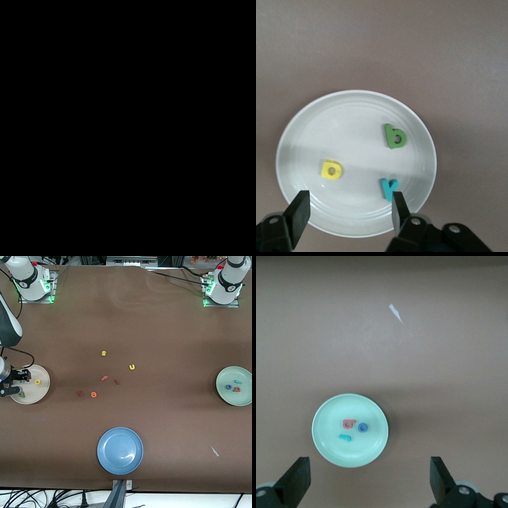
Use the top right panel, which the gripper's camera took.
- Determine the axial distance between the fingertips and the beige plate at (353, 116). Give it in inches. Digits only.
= 4.0
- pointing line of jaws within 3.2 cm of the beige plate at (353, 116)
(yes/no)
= No.
